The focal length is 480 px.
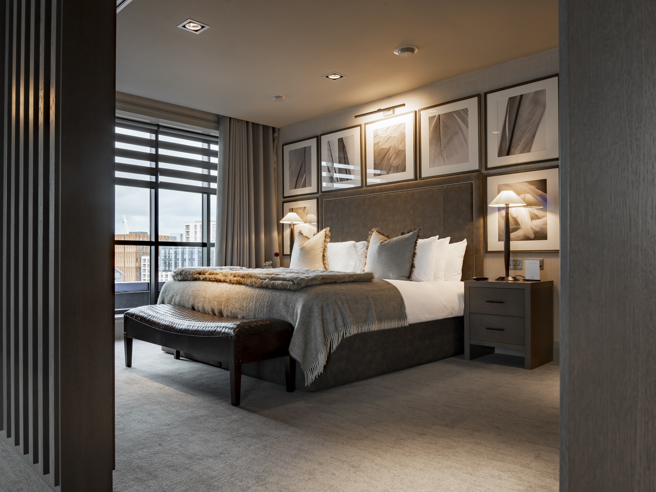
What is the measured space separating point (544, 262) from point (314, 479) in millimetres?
3080

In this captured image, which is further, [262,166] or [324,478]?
[262,166]

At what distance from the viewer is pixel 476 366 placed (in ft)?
12.5

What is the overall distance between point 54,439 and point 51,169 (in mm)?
923

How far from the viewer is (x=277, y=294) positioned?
3.25 meters

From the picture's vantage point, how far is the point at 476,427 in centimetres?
241

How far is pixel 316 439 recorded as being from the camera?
89.6 inches

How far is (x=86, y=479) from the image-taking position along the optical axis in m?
1.69

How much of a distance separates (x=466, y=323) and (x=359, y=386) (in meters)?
1.33

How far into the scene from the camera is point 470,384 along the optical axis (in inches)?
128

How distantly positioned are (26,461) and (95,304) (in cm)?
83

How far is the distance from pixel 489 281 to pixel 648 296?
3.42 m

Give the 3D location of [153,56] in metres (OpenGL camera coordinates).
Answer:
(-1.57, 1.71, -4.37)

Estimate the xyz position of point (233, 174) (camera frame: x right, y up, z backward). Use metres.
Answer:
(-1.22, 0.93, -6.26)

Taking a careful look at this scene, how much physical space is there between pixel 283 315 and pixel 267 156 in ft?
13.1

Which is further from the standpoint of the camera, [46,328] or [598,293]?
[46,328]

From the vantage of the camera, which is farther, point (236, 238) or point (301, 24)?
point (236, 238)

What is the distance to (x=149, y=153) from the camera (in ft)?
18.9

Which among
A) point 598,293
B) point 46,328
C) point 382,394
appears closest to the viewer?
point 598,293

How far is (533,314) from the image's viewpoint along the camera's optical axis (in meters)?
3.72

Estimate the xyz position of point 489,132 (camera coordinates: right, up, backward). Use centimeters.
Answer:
(151, 106, -449)

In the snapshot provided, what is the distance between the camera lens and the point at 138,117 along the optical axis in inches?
221

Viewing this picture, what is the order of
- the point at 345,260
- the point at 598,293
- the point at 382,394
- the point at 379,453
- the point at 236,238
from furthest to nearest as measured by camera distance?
the point at 236,238 → the point at 345,260 → the point at 382,394 → the point at 379,453 → the point at 598,293
